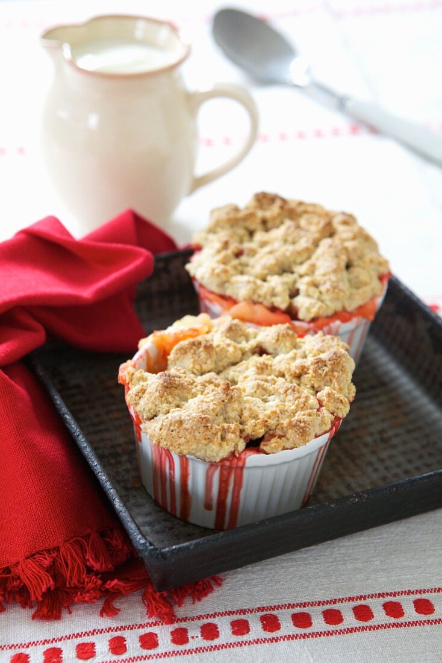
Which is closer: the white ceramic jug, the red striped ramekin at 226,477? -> the red striped ramekin
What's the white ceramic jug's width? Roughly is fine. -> ~97 millimetres
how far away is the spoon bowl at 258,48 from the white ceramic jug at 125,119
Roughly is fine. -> ~219 millimetres
